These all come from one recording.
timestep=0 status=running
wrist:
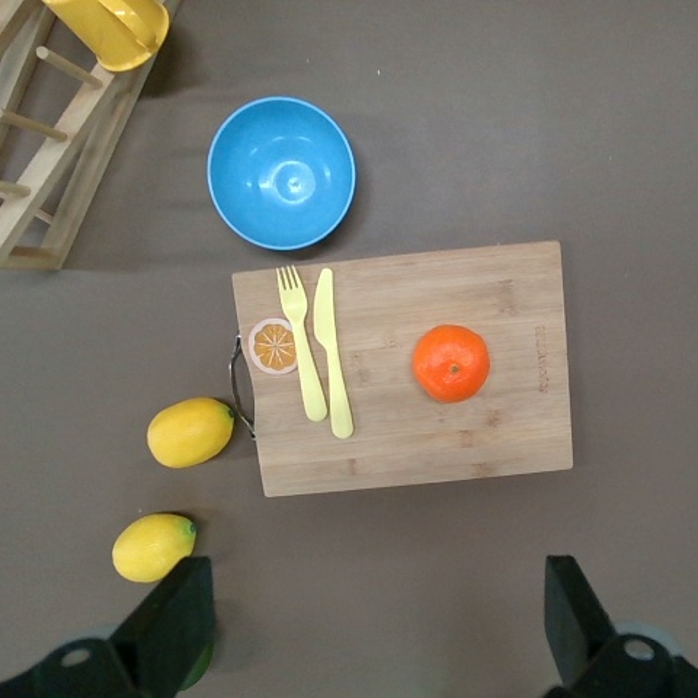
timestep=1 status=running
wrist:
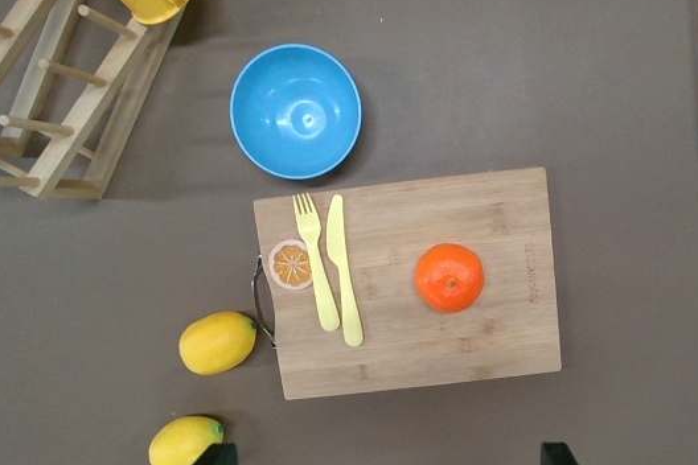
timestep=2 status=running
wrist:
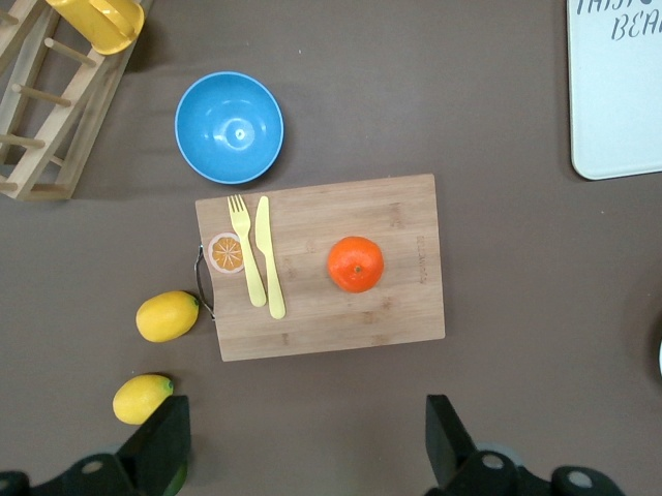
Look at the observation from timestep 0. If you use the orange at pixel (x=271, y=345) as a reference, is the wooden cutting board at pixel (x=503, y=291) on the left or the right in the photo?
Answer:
right
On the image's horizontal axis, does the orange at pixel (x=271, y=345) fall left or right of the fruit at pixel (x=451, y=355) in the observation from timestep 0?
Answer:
left
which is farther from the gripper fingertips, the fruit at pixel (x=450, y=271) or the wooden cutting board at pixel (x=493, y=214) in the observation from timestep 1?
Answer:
the wooden cutting board
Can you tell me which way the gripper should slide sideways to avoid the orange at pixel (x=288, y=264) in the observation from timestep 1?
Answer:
right
